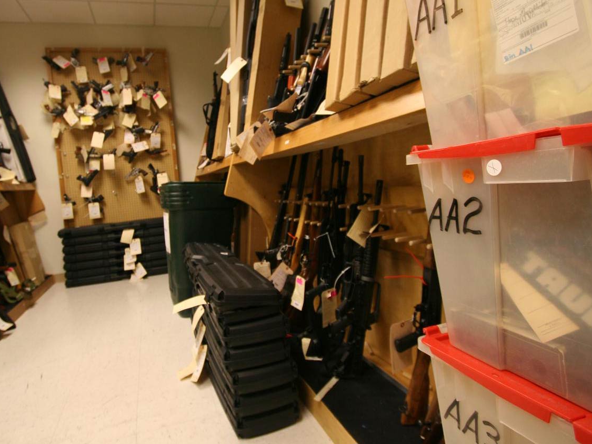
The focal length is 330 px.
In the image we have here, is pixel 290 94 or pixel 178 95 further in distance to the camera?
pixel 178 95

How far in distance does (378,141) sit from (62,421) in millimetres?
1588

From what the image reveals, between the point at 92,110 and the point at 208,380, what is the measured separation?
299 cm

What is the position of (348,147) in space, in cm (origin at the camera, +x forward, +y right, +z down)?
(146, 22, -32)

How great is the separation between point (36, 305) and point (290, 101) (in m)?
2.67

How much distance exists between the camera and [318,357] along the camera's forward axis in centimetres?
130

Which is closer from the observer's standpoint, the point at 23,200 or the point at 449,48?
the point at 449,48

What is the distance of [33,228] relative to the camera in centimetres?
308

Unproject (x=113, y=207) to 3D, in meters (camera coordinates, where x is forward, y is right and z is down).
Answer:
(3.27, -1.94, -0.15)

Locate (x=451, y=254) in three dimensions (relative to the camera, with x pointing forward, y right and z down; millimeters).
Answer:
(547, 242, 51)

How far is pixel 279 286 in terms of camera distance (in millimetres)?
1452

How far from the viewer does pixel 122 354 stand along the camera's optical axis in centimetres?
161

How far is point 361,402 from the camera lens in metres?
1.11

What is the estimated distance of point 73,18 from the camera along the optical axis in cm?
299

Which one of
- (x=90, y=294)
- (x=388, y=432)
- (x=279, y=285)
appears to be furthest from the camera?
(x=90, y=294)

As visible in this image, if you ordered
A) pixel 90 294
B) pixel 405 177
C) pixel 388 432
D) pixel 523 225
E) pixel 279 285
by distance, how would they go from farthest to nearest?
pixel 90 294 → pixel 279 285 → pixel 405 177 → pixel 388 432 → pixel 523 225

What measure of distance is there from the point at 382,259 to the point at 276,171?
0.83m

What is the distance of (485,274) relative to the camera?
500 mm

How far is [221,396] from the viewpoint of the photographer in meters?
1.23

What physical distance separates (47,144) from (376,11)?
3600 millimetres

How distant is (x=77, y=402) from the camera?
125 cm

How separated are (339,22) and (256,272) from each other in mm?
922

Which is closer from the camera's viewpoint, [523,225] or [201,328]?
[523,225]
